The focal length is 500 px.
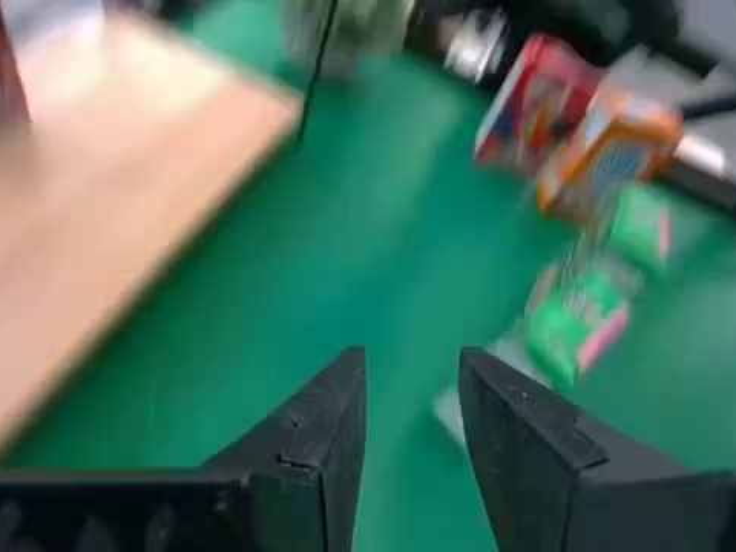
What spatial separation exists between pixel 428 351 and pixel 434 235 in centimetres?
12.4

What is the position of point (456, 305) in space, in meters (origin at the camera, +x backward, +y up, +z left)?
(-0.405, -0.024, -0.072)

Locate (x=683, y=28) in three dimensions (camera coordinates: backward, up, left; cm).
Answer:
(-87.6, 44.0, -56.1)

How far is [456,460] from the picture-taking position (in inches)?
12.64

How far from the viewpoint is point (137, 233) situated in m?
0.302

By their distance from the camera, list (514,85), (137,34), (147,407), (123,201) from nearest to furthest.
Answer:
(147,407), (123,201), (137,34), (514,85)

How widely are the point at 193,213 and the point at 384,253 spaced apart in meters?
0.159

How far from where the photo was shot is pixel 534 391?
8.1 centimetres

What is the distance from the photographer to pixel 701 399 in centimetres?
42.6

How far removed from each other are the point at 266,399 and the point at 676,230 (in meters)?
0.527

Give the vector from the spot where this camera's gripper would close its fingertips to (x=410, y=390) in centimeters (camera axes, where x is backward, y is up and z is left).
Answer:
(-23.4, -5.9, -1.9)

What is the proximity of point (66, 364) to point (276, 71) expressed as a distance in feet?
1.267

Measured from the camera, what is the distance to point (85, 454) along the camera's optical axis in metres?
0.260

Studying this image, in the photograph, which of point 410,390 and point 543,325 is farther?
point 410,390

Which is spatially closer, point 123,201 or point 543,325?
point 543,325

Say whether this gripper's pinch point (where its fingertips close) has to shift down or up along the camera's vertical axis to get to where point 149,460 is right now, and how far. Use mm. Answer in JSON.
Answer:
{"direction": "down", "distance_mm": 80}

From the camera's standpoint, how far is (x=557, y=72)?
455 millimetres

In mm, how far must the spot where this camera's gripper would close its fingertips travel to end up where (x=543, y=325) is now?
158

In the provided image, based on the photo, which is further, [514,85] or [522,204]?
[522,204]

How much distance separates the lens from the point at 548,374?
0.246m

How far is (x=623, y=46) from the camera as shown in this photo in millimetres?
264

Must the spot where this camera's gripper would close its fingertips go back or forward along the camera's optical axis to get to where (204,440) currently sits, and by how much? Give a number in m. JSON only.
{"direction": "forward", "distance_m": 0.172}

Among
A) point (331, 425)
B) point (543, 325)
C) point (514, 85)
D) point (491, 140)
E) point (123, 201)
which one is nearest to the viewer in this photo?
point (331, 425)

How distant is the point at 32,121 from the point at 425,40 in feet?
1.586

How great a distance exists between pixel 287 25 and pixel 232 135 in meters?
0.177

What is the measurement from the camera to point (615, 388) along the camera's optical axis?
404 millimetres

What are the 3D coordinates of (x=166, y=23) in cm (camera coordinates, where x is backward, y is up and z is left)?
(-51.9, 26.4, 21.1)
